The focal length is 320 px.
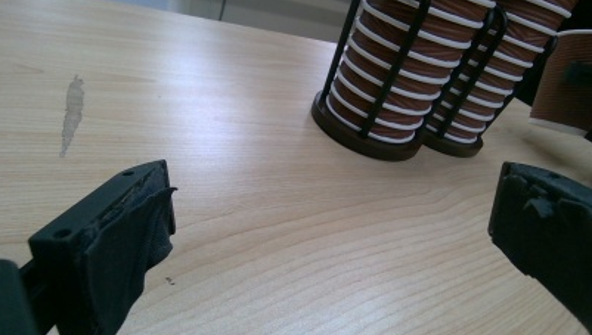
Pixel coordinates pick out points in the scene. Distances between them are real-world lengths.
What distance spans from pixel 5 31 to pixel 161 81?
0.397ft

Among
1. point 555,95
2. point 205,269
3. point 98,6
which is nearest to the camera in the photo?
point 205,269

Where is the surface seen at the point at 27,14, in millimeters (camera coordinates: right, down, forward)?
(-236, -135, 282)

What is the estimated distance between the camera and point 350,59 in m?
0.256

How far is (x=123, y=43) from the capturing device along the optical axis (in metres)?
0.292

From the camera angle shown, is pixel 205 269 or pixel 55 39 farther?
pixel 55 39

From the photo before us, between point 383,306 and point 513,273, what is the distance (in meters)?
0.108

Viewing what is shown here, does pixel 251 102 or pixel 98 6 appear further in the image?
pixel 98 6

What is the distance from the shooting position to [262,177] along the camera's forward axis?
0.203 meters

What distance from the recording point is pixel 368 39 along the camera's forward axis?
0.780 ft

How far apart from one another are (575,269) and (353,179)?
169mm

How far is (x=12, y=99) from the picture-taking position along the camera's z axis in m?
0.190

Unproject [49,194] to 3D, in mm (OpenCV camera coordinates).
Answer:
(-114, 12, 148)

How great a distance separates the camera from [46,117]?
0.187m

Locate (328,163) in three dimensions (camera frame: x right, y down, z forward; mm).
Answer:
(24, -3, 240)

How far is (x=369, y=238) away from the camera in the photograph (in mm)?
189

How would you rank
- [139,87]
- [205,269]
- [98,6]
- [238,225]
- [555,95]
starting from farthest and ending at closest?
[555,95], [98,6], [139,87], [238,225], [205,269]

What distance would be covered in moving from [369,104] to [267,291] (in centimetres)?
16.7

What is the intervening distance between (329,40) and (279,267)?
185.9cm

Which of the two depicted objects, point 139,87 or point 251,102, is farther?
point 251,102

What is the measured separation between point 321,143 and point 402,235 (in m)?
0.097

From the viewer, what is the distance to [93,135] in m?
0.187

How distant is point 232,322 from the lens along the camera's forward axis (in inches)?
5.02
